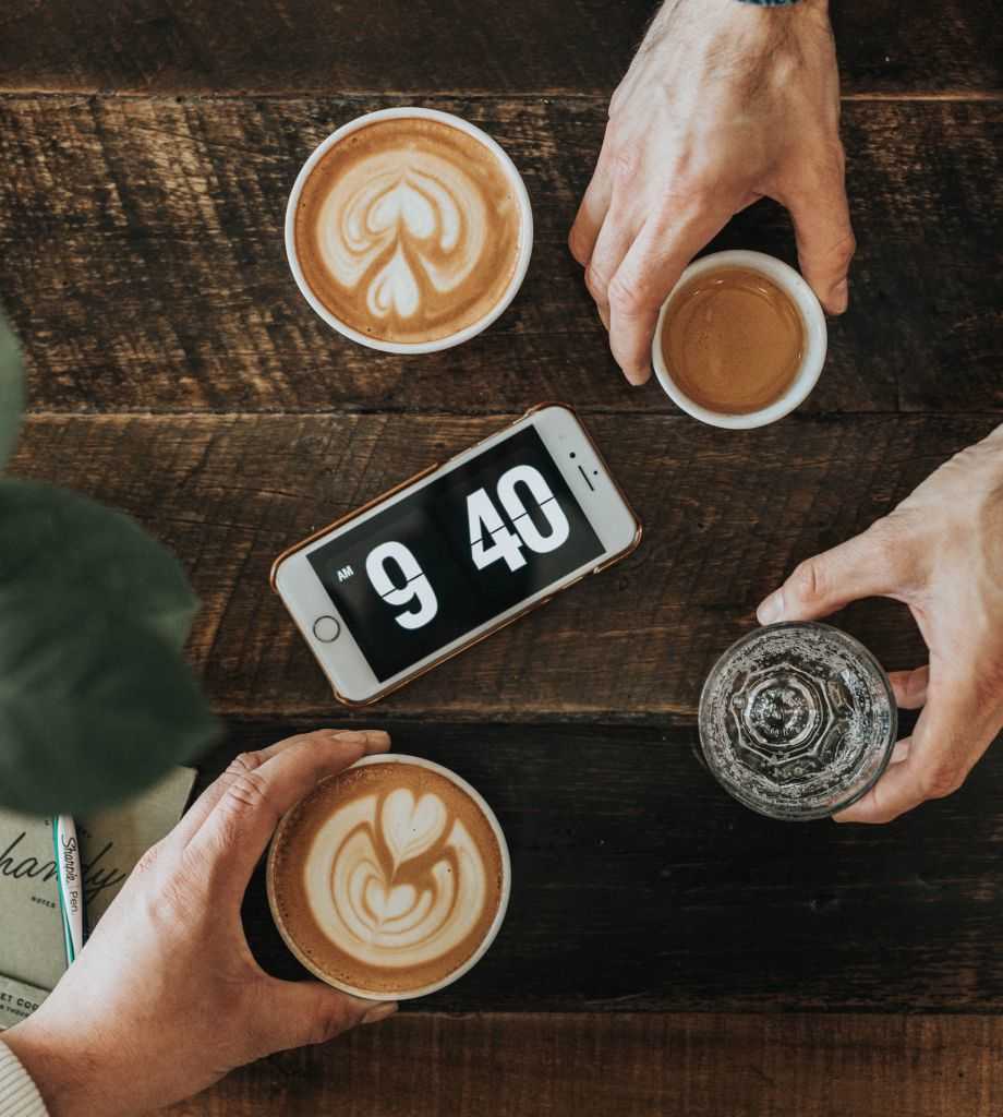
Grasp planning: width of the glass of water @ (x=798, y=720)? 7.6 cm
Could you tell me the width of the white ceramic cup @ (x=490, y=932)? 9.3 cm
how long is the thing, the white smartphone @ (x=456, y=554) 13.6 cm
